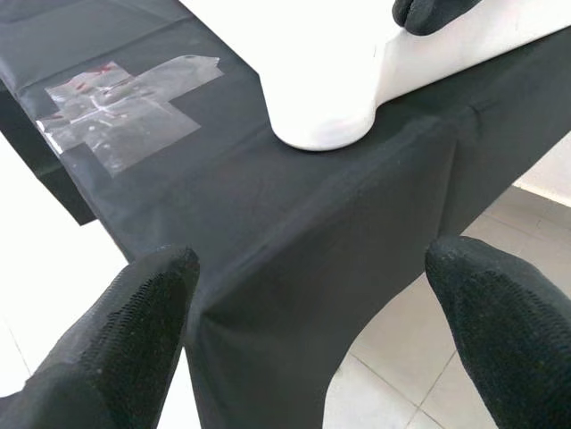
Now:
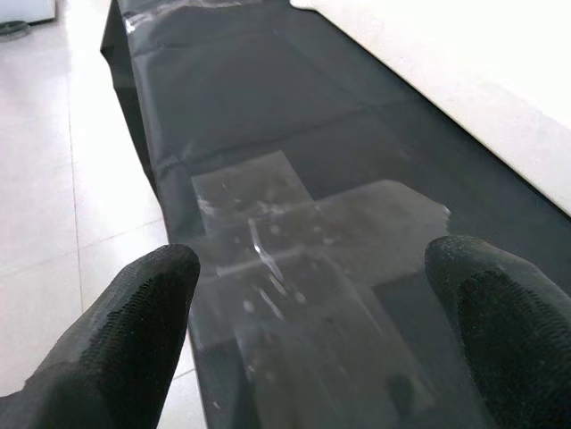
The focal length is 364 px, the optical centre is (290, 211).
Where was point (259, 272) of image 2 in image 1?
[98, 114]
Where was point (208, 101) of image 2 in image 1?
[49, 45]
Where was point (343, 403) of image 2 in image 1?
[148, 142]
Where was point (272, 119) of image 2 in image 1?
[102, 44]
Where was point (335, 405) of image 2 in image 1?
[143, 144]
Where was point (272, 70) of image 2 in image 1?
[99, 17]
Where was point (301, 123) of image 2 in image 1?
[123, 42]
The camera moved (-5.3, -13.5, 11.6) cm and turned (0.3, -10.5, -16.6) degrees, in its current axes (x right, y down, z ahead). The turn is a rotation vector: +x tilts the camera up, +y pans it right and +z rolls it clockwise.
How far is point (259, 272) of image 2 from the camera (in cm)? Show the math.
Same point in image 1: (98, 114)
Lens distortion: small
Corrected for the turn = (98, 114) rotated by (-0.3, 10.5, 16.6) degrees = (208, 84)
Shift in y = 84 - 272 = -188 px
Pixels from centre = 84 - 211 = -127 px
Depth = (focal length × move down - pixels from centre × move ahead) / shift = (364 × (-13.5) - (-127) × 11.6) / (-188) = (-4914 - (-1473.2)) / (-188) = -3440.8 / (-188) = 18.3 cm
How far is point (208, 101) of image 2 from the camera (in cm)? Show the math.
Same point in image 1: (49, 45)
Lens distortion: small
Corrected for the turn = (49, 45) rotated by (-0.3, 10.5, 16.6) degrees = (185, 13)
Shift in y = 13 - 101 = -88 px
Pixels from centre = 13 - 211 = -198 px
Depth = (focal length × move down - pixels from centre × move ahead) / shift = (364 × (-13.5) - (-198) × 11.6) / (-88) = (-4914 - (-2296.8)) / (-88) = -2617.2 / (-88) = 29.7 cm
